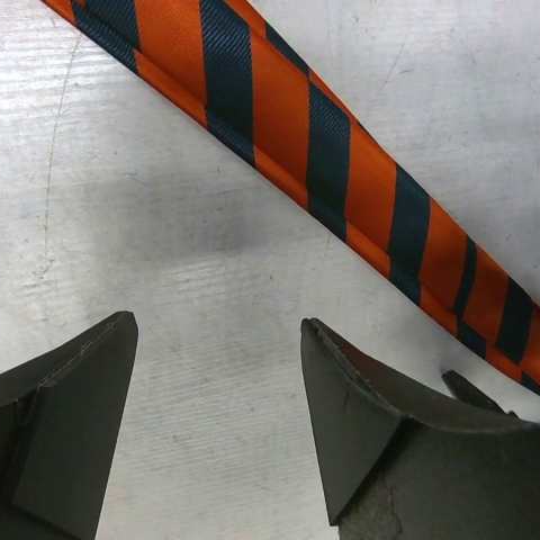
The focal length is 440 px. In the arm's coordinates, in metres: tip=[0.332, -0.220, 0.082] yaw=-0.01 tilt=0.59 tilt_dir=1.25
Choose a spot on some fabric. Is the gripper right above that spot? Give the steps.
Fabric: pixel (209, 53)
Spot straight below the gripper: (195, 266)
Offset right in the picture ~ 0.007 m
Offset up in the picture ~ 0.091 m
Picture right, in the arm's axes = (cos(yaw), sin(yaw)) = (cos(-0.01), sin(-0.01)) = (1.000, -0.010)
Picture up, in the arm's axes = (-sin(yaw), cos(yaw)) = (0.010, 1.000)
Move = offset right * picture right + offset up * picture up = 0.007 * (1.000, -0.010) + 0.091 * (0.010, 1.000) = (0.008, 0.091) m
New position = tip + move = (0.332, -0.220) + (0.008, 0.091) = (0.340, -0.129) m
Length of the move = sqrt(0.008**2 + 0.091**2) = 0.091 m
Lined up (within 0.02 m)? 0.091 >= 0.02, so no
